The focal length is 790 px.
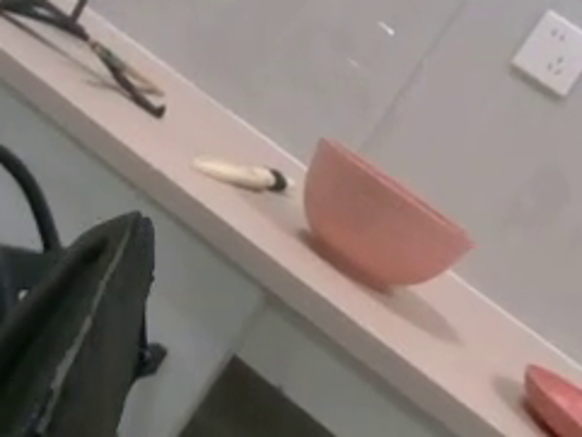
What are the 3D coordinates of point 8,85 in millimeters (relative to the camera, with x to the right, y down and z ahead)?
(-196, -93, 585)

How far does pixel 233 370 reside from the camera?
0.51 m

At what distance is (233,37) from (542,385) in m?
0.82

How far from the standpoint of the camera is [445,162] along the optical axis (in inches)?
41.86

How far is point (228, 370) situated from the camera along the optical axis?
1.692 feet

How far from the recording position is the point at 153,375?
0.54 metres

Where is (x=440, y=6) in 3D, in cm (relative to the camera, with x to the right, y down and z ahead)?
(20.7, -29.3, 108.4)

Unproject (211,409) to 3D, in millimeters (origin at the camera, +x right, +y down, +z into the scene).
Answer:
(-51, 125, 519)

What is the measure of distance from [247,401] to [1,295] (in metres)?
0.30

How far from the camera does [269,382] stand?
504 mm

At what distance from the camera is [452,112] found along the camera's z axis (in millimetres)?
1065

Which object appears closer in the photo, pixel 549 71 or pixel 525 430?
pixel 525 430

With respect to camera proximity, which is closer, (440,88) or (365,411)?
(365,411)

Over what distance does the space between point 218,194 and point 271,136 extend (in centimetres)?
59.7

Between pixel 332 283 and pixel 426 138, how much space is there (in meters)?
0.59

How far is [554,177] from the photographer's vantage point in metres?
1.01

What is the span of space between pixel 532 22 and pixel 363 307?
669mm

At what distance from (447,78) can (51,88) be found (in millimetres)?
643

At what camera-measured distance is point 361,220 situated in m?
0.57

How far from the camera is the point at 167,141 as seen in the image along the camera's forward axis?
643 mm
